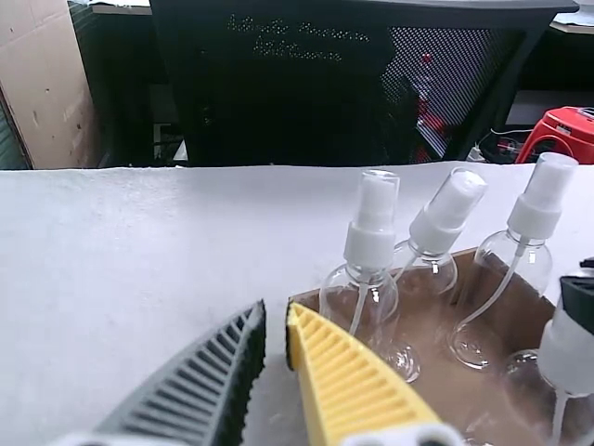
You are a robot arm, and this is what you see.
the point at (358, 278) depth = 0.204 metres
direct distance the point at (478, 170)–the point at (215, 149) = 0.375 metres
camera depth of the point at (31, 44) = 0.984 metres
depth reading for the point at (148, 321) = 0.318 metres
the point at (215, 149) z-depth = 0.643 metres
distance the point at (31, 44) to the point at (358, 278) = 1.116 metres
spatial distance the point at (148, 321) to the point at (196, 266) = 0.068 metres
